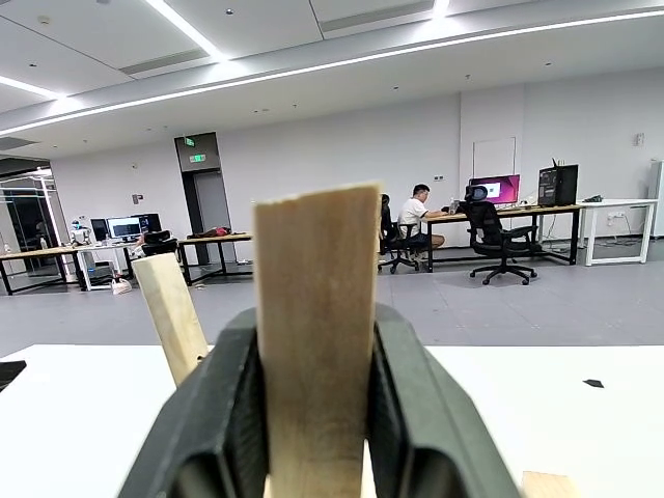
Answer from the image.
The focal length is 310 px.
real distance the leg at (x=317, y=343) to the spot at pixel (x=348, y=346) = 0.6 cm
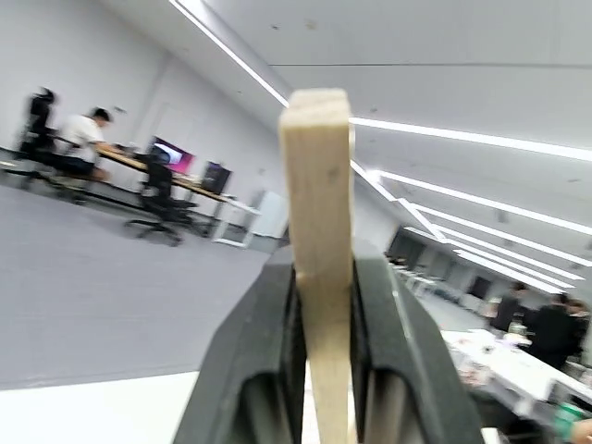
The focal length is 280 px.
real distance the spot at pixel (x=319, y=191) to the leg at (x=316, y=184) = 0.2 cm
